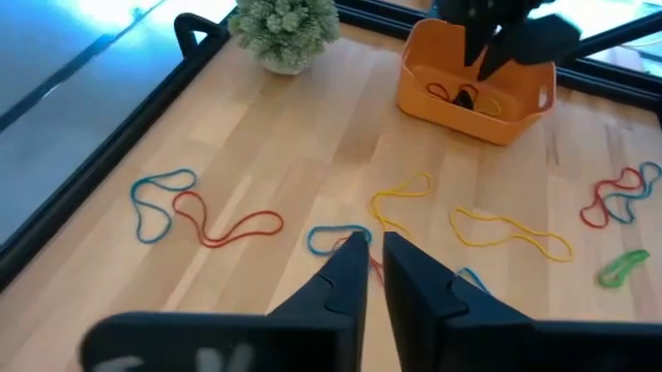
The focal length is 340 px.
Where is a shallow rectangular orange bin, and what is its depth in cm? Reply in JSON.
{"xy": [515, 94], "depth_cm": 51.7}
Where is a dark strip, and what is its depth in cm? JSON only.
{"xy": [107, 39], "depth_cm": 182.2}
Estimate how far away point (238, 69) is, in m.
0.513
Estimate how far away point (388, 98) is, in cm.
50.9
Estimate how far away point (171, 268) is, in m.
0.344
